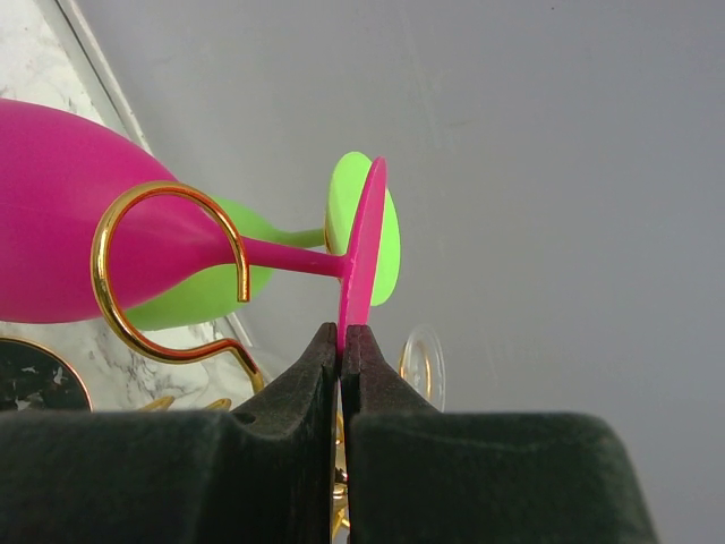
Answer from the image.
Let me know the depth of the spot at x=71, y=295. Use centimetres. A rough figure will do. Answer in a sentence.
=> The camera is 14 centimetres from the spot at x=71, y=295.
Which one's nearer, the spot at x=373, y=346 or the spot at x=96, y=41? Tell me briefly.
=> The spot at x=373, y=346, it seems.
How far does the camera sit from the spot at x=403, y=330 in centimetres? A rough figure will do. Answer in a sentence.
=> The spot at x=403, y=330 sits about 50 centimetres away.
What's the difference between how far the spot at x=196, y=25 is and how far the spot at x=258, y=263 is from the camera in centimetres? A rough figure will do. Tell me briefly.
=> 25 centimetres, approximately.
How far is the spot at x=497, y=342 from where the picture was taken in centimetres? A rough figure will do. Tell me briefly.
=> About 47 centimetres.
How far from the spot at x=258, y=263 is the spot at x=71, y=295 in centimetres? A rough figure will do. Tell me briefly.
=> Straight line: 6 centimetres.
